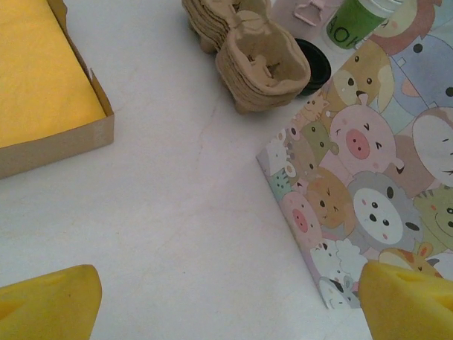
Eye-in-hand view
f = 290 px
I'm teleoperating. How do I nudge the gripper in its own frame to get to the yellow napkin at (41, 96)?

19.4 cm left, 1.1 cm up, 23.4 cm forward.

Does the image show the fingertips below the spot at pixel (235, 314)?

No.

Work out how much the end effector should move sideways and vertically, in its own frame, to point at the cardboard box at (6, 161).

19.4 cm left, 3.1 cm down.

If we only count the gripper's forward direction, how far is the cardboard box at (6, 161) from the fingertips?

16.1 cm.

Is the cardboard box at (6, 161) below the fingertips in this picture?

No.

